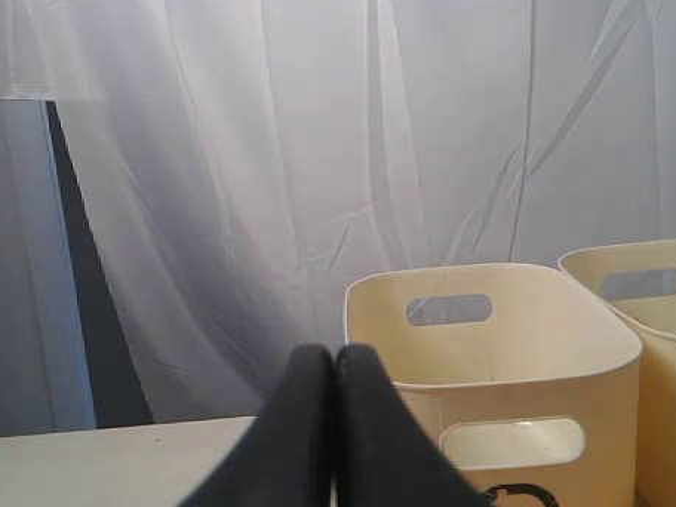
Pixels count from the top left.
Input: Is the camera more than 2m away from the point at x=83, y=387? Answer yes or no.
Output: No.
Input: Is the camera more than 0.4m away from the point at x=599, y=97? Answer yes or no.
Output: Yes.
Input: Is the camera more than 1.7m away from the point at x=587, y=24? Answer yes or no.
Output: No.
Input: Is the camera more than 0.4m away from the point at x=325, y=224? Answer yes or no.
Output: Yes.
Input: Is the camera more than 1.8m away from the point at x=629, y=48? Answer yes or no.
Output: No.
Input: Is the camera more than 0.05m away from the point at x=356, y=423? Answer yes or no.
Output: Yes.
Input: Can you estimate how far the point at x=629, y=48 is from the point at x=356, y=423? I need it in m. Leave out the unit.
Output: 0.783
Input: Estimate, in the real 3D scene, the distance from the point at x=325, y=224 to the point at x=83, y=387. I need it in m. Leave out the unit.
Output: 0.491
